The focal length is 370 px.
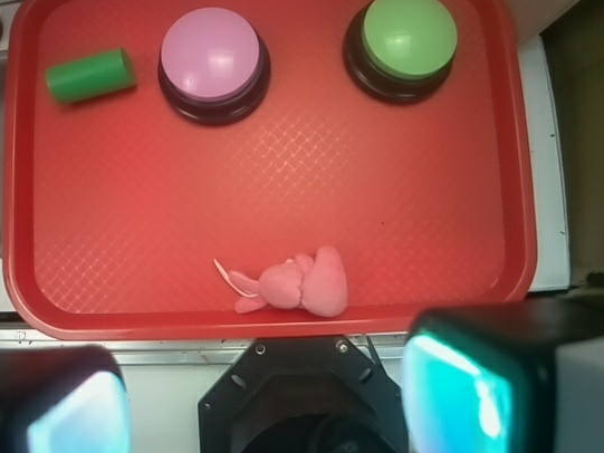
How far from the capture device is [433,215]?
306 millimetres

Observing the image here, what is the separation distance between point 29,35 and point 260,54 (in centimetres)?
20.2

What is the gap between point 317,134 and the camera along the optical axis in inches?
11.82

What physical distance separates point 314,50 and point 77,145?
20.8cm

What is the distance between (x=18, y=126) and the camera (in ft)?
0.87

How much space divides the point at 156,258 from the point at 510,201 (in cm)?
29.0

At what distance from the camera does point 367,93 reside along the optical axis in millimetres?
307

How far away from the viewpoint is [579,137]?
314mm

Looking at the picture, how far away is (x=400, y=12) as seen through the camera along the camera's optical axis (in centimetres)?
27.3

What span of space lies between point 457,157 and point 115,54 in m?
0.28

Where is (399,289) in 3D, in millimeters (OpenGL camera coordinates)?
(77, -50, -297)

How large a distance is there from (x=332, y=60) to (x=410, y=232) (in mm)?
155

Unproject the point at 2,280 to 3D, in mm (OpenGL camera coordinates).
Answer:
(-243, -44, -268)

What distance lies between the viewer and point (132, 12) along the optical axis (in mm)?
291

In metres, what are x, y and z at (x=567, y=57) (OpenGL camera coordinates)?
(0.232, 0.147, -0.317)

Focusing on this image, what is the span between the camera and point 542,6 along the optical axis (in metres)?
0.29

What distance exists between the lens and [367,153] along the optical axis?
304mm

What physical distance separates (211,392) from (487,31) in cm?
37.6
